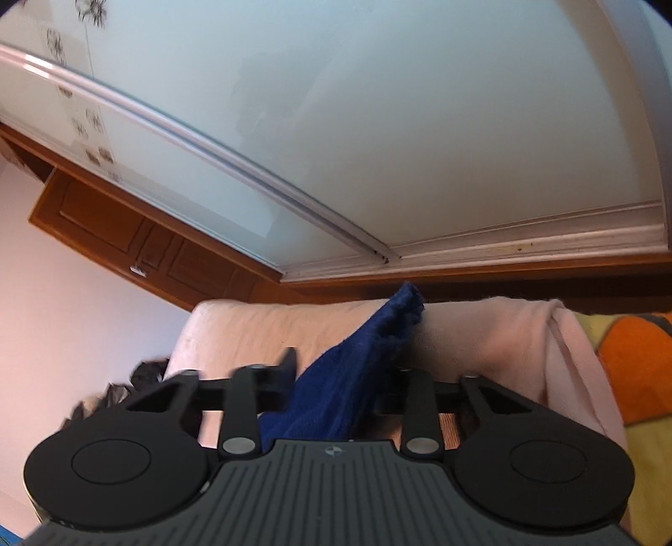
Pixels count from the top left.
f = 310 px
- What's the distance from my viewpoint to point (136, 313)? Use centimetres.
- about 207.9 centimeters
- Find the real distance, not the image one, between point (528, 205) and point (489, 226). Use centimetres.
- about 11.0 centimeters
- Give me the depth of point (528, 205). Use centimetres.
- about 44.3 centimeters
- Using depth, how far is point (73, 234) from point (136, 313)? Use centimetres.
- about 84.2 centimeters
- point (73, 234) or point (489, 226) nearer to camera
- point (489, 226)
